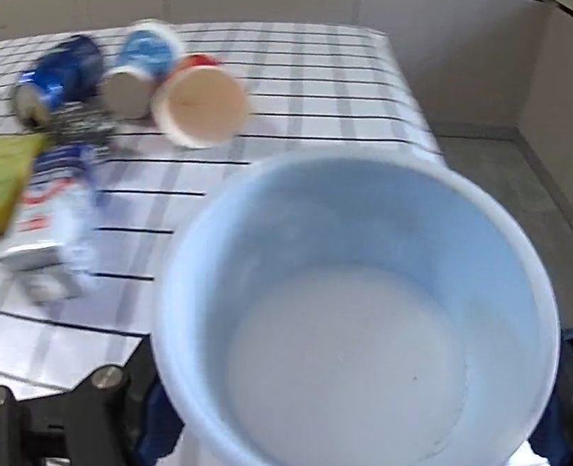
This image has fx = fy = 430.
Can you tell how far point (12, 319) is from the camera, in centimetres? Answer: 21.5 cm
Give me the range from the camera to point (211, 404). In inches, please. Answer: 3.3 in
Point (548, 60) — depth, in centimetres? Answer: 148.1 cm
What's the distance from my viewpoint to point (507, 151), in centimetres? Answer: 183.6 cm
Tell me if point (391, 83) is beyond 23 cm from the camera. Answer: yes
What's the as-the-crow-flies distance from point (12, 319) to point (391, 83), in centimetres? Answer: 41.5 cm
